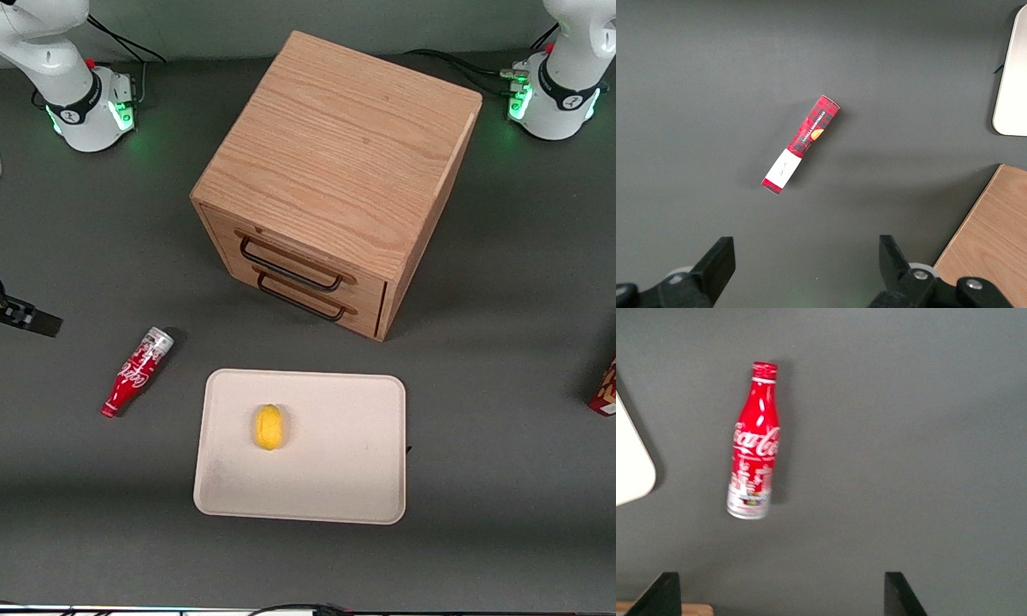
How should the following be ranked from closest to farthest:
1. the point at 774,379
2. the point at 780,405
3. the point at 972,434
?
the point at 774,379, the point at 780,405, the point at 972,434

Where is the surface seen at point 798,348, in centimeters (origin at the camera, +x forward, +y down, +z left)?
(41.4, -13.7, 2.8)

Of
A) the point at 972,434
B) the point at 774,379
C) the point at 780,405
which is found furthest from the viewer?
the point at 972,434

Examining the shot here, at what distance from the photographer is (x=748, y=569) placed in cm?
49.2

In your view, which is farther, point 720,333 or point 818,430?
point 818,430

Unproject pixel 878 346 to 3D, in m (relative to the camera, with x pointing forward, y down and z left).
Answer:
(0.422, -0.140, -0.069)

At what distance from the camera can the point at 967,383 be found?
444 mm

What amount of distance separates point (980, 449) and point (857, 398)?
7.09 inches

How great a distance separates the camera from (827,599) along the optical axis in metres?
0.517

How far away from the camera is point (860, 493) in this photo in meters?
0.474

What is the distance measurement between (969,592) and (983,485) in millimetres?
172

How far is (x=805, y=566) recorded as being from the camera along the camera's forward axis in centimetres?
49.9

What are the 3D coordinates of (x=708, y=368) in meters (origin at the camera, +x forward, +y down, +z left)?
(0.411, -0.113, 0.137)

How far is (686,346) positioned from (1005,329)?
38.5 centimetres

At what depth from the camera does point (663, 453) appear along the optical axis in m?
0.435

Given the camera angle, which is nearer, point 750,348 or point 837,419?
point 750,348

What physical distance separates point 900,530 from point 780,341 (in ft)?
0.982

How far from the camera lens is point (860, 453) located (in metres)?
0.458

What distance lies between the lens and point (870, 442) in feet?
1.493

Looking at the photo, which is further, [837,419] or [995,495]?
[995,495]

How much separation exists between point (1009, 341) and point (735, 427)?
1.160 feet

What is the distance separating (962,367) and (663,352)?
365 millimetres

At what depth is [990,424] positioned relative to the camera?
46.3 cm
